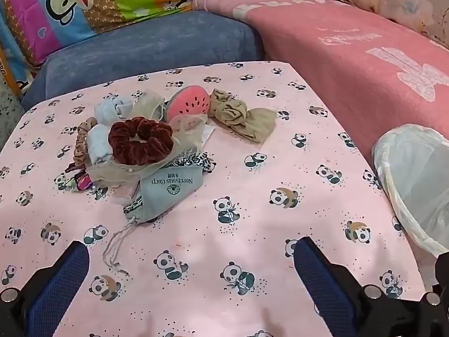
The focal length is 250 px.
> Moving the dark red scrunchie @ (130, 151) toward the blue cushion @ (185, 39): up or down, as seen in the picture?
up
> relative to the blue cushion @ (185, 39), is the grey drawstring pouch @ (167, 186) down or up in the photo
down
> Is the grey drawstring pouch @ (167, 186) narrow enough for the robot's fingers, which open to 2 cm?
no
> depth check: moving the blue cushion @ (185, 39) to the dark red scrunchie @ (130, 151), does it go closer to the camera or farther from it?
closer
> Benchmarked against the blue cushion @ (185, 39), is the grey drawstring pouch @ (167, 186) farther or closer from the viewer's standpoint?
closer
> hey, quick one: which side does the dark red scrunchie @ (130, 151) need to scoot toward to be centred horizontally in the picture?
right
